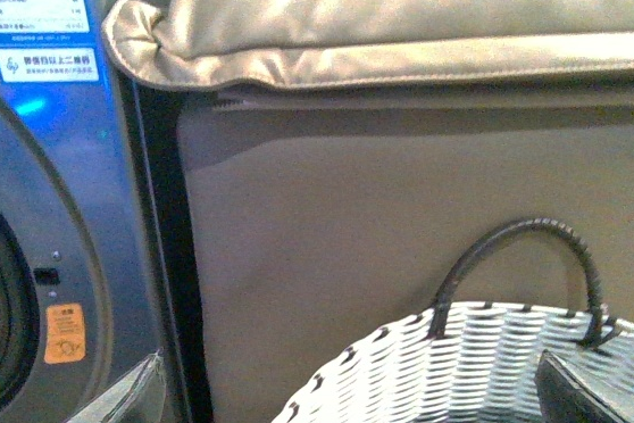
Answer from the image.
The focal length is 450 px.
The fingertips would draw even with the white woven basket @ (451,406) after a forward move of 21.8 cm.
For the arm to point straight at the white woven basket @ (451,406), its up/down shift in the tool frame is 25.3 cm down.
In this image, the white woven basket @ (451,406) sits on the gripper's right.
